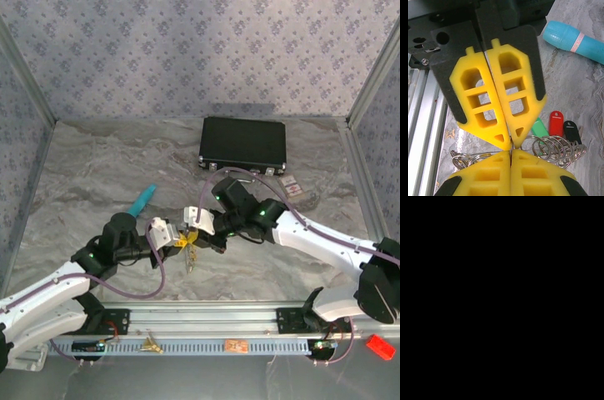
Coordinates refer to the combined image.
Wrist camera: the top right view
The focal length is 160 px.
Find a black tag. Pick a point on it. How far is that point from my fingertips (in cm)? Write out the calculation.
Where the fingertips would meet: at (510, 158), depth ≈ 9.3 cm
Black tag: at (571, 130), depth ≈ 24.4 cm
Ahead = object depth - fingertip depth = 24.4 - 9.3 = 15.1 cm
Right of the fingertips ≈ 9.5 cm
Down from the fingertips ≈ 1.5 cm
Total distance = √(ahead² + right² + down²) = √(15.1² + 9.5² + 1.5²) = 17.9 cm
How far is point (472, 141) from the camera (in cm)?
25.7
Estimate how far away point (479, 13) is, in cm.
7.0
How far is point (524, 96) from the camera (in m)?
0.086
